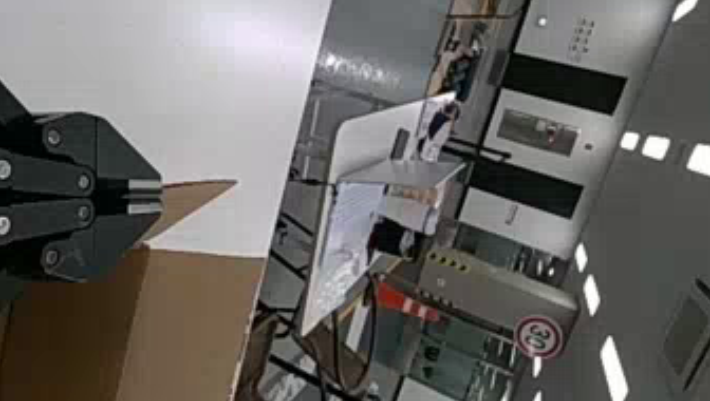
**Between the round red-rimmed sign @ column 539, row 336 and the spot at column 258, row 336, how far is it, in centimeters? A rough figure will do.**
379 centimeters

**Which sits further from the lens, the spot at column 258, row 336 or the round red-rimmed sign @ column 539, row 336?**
the round red-rimmed sign @ column 539, row 336

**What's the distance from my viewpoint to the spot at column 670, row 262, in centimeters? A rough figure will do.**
454 centimeters

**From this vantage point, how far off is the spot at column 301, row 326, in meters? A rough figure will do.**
1.21 meters

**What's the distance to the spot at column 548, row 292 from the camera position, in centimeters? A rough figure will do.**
790 centimeters

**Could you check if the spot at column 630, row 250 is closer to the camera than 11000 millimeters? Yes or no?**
yes

